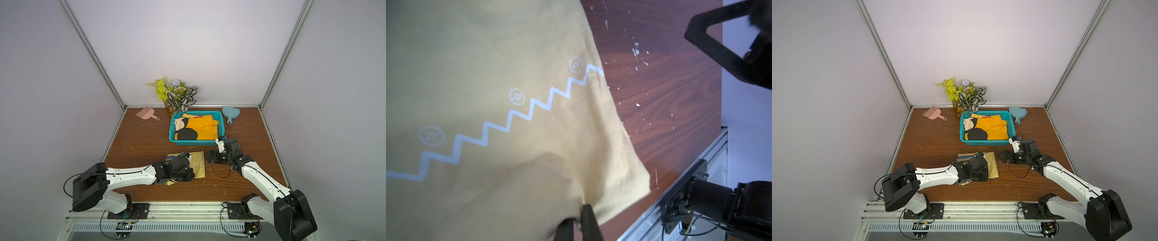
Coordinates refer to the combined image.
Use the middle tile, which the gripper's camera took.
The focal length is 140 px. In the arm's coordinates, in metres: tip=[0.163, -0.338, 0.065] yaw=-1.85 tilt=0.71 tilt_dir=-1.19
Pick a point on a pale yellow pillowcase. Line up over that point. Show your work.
Pale yellow pillowcase: pixel (511, 62)
Where the gripper would land: (578, 199)
Offset right in the picture: about -0.035 m
Offset up in the picture: about 0.094 m
Picture right, in the arm's axes = (cos(yaw), sin(yaw)) = (cos(-1.85), sin(-1.85)) = (-0.276, -0.961)
Picture up, in the arm's axes = (-sin(yaw), cos(yaw)) = (0.961, -0.276)
Move = offset right * picture right + offset up * picture up = -0.035 * (-0.276, -0.961) + 0.094 * (0.961, -0.276) = (0.100, 0.008) m
Target = tip + move = (0.163, -0.338) + (0.100, 0.008) = (0.263, -0.330) m
Distance to move = sqrt(0.100^2 + 0.008^2) = 0.100 m
Lined up before the move (within 0.02 m)? 0.100 >= 0.02, so no
